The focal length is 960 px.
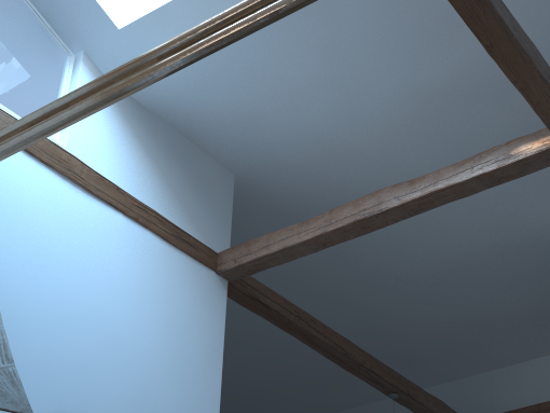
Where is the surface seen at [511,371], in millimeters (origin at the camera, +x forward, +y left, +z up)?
(8057, -2034, -1420)

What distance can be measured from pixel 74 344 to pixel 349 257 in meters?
2.70

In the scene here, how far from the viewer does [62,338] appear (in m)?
4.34

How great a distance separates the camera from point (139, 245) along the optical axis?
4.98 m

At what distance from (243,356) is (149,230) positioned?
3.19 metres

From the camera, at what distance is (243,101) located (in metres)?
5.35

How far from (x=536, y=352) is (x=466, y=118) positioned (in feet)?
10.5

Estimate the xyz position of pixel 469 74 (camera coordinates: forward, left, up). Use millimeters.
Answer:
(5091, -1047, 708)

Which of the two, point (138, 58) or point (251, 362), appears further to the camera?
point (251, 362)

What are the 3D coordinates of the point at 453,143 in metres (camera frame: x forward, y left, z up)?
(5.58, -1.05, 0.37)

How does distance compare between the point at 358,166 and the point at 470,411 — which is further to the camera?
the point at 470,411

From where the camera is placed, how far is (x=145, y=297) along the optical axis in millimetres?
4881

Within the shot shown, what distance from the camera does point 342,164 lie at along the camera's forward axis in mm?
5789

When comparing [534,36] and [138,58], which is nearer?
[138,58]

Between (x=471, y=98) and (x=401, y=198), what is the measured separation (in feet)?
2.75

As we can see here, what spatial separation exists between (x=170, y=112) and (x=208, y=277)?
3.11 feet

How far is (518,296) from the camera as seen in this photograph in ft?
23.2

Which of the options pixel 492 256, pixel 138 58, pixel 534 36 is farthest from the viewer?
pixel 492 256

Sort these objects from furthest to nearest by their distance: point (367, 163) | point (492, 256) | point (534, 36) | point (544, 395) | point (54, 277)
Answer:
point (544, 395), point (492, 256), point (367, 163), point (534, 36), point (54, 277)

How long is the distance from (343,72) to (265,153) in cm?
84

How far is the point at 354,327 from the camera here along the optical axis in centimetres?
755

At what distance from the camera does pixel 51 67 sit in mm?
4994

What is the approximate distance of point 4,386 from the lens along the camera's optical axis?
3.74 m
